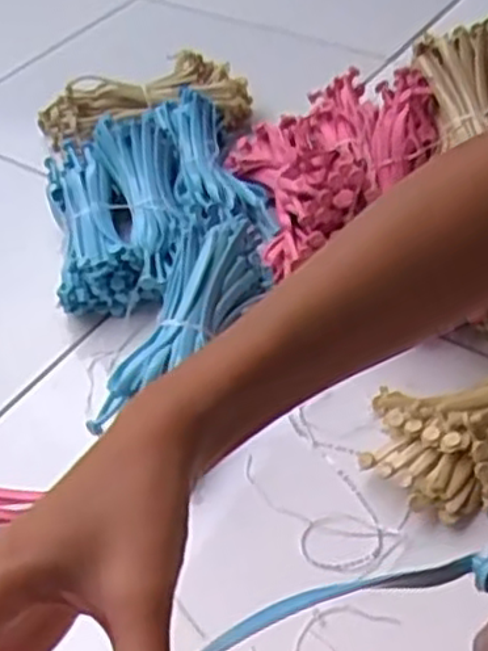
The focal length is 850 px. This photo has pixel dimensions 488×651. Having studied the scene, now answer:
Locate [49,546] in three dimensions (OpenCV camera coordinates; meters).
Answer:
(-0.057, 0.065, 0.244)

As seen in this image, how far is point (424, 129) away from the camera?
2.213 feet

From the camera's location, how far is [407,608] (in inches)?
21.32

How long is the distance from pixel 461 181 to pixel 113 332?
439mm

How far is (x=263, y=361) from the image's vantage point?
30.0cm

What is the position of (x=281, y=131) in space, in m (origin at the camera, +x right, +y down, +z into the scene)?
(0.035, -0.185, 0.824)

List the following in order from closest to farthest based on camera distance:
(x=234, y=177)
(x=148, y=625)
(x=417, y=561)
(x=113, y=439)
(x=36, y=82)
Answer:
(x=148, y=625) < (x=113, y=439) < (x=417, y=561) < (x=234, y=177) < (x=36, y=82)

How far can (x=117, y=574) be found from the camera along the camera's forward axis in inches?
9.70

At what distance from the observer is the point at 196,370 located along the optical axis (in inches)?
11.76

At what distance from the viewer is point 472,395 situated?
606 millimetres

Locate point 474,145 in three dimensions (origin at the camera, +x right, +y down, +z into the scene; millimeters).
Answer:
(92, -72, 348)

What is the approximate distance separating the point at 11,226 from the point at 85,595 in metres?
0.714

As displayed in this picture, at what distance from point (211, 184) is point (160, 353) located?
20.6 centimetres

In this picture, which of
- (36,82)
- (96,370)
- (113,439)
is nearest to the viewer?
(113,439)

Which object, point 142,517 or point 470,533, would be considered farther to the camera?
point 470,533

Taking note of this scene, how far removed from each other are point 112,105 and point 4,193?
0.482ft

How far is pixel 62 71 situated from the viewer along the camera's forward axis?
1119 mm

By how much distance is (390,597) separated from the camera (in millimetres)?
546

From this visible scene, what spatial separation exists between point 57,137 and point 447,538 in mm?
576

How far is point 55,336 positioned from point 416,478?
522 mm

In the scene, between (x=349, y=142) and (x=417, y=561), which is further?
(x=349, y=142)

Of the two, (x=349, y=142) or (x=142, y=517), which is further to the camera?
(x=349, y=142)

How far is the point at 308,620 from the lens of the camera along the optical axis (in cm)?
53.8
